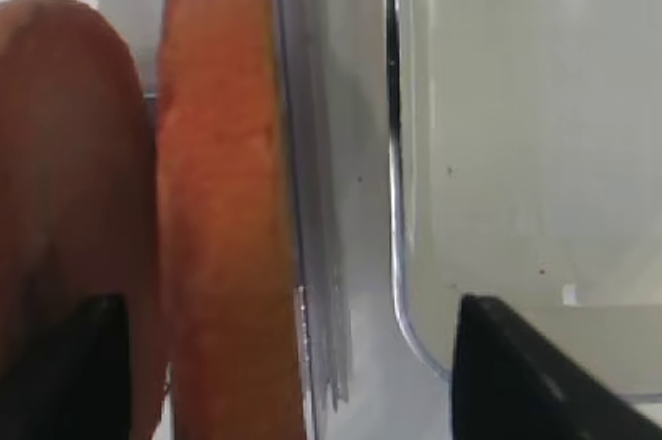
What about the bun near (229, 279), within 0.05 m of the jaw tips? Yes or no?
yes

